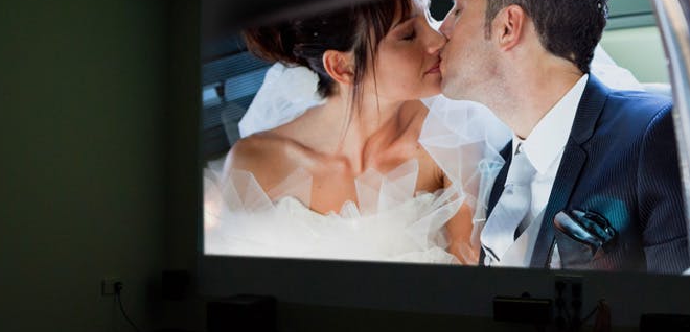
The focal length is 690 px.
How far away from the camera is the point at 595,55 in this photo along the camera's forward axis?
3.66 m

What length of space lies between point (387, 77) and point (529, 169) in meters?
1.07

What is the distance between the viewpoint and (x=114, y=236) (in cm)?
476

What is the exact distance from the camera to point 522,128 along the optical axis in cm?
387

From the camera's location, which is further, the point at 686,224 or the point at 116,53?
the point at 116,53

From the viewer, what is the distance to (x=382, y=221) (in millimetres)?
4291

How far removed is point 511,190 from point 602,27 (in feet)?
3.43

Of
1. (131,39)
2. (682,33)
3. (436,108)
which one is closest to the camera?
(682,33)

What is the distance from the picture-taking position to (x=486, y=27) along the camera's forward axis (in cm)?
398

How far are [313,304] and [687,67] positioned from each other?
2.66 m

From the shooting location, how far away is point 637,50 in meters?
3.54

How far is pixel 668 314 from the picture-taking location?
3.50 m

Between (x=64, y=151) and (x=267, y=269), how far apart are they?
142 cm

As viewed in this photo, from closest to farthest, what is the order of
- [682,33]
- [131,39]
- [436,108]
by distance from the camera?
1. [682,33]
2. [436,108]
3. [131,39]

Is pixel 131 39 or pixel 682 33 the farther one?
pixel 131 39

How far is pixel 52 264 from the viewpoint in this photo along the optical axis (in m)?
4.32

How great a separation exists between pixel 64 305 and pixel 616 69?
345cm

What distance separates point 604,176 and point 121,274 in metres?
3.13

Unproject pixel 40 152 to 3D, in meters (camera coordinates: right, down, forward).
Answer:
(-1.71, -0.09, 4.23)

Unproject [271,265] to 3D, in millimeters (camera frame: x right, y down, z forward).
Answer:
(-458, 638, 4670)

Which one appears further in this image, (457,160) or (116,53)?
(116,53)

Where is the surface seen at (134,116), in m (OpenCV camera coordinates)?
(-1.41, -0.35, 4.92)

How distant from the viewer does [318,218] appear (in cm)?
449
